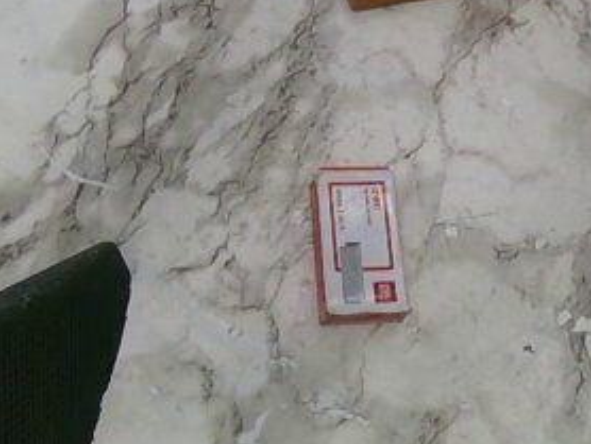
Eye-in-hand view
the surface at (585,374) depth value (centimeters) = 38.1
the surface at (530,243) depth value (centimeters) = 40.2
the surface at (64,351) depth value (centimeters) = 12.8
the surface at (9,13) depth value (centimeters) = 41.4
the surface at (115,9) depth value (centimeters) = 42.2
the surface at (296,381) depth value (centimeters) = 36.6
